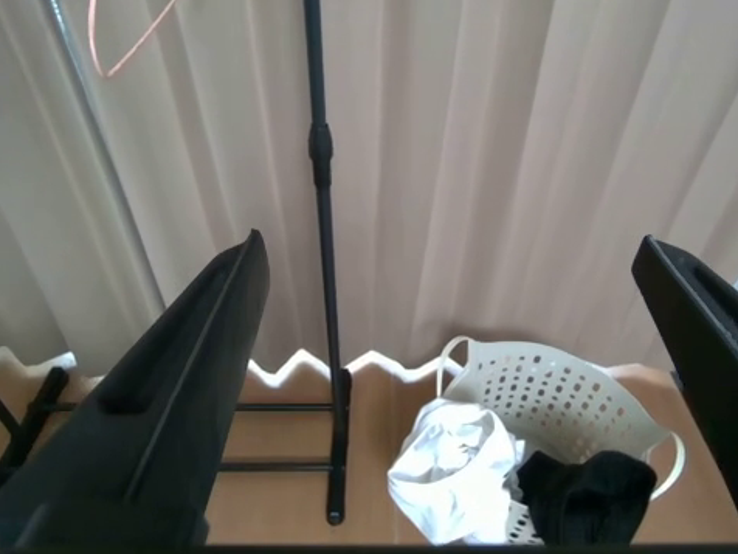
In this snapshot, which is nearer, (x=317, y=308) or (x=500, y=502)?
(x=500, y=502)

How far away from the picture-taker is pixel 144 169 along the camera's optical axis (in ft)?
3.282

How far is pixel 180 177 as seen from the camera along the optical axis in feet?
3.431

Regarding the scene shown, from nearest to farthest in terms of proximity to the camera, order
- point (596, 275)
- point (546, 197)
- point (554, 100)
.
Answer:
1. point (554, 100)
2. point (546, 197)
3. point (596, 275)

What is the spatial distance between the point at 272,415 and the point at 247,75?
0.853 metres

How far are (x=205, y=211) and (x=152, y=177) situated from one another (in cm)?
13.1

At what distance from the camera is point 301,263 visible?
1.225 metres

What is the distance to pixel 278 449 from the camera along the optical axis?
1294mm

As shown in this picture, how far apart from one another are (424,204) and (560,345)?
66.6 centimetres

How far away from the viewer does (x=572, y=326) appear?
1.358 meters

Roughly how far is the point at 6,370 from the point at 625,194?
1651mm

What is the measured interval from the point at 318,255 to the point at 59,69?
570 millimetres

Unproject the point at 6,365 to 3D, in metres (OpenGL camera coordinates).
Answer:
(-0.993, -0.244, -1.483)

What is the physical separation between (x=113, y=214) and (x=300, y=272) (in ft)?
1.340

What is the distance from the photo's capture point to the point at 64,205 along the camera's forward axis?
1109 millimetres

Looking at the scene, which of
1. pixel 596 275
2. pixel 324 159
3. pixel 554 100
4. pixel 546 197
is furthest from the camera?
pixel 596 275

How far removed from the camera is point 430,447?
926 mm

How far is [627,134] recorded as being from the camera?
92.8 centimetres

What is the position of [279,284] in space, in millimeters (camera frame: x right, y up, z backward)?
(-216, -19, -1273)

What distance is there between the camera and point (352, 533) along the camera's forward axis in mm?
1143

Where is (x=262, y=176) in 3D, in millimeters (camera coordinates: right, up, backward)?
(-215, 207, -1065)

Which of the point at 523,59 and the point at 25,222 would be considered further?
the point at 25,222

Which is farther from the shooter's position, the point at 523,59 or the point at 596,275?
the point at 596,275
